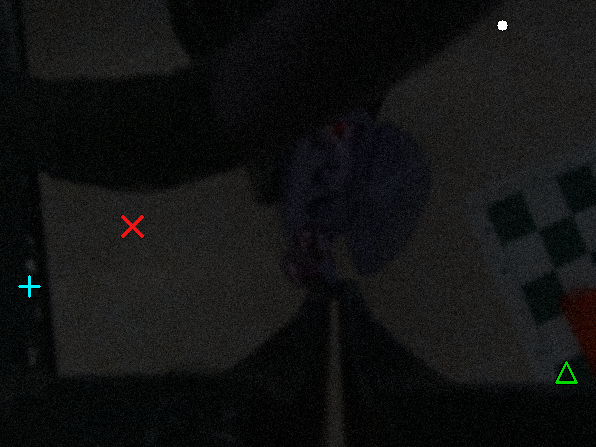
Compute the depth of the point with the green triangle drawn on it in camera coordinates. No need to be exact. approx. 0.36 m
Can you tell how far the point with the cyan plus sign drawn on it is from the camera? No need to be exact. approx. 0.34 m
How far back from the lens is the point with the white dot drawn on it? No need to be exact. approx. 0.39 m
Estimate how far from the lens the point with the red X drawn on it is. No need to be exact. approx. 0.35 m
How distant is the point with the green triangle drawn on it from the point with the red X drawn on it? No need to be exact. approx. 0.37 m
